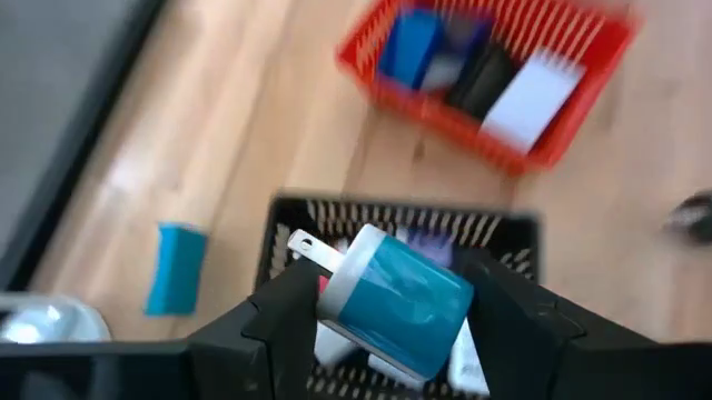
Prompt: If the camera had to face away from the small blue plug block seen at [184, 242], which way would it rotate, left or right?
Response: Right

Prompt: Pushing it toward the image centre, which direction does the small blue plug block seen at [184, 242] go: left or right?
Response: Right

